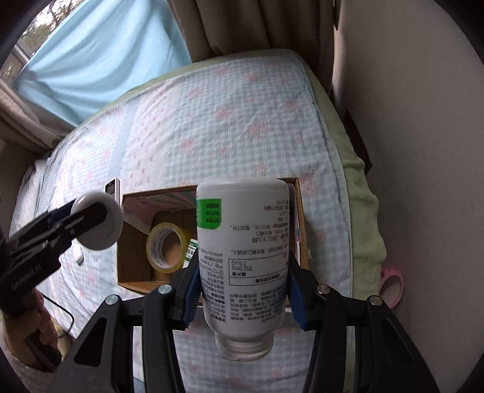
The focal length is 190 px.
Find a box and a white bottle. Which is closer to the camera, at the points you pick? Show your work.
Box: pixel (133, 286), depth ≈ 25.7 cm
White bottle: pixel (243, 266), depth ≈ 7.6 cm
Comparison: 7.6 < 25.7
Closer: white bottle
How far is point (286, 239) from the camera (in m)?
0.087
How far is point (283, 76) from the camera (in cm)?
42.3
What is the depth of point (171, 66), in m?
0.722
